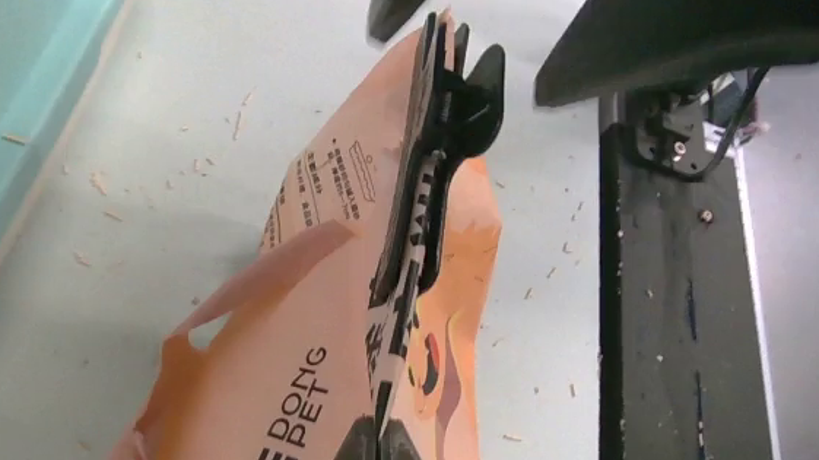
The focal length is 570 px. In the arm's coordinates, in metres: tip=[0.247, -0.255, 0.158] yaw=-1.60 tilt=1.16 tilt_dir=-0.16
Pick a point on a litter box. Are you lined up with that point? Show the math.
Litter box: at (19, 5)
Going straight down, the gripper lands at: (379, 348)
Gap right in the picture ≈ -0.116 m
Gap up in the picture ≈ 0.125 m
Picture right, in the arm's axes = (cos(yaw), sin(yaw)) = (cos(-1.60), sin(-1.60)) = (-0.029, -1.000)
Picture up, in the arm's axes = (-sin(yaw), cos(yaw)) = (1.000, -0.029)
Move = gap right × picture right + gap up × picture up = -0.116 × (-0.029, -1.000) + 0.125 × (1.000, -0.029) = (0.128, 0.112) m
Goal = tip + move = (0.247, -0.255) + (0.128, 0.112) = (0.375, -0.143) m
Length of the move = √(0.128² + 0.112²) = 0.170 m
Lined up (within 0.02 m)? 0.170 ≥ 0.02, so no
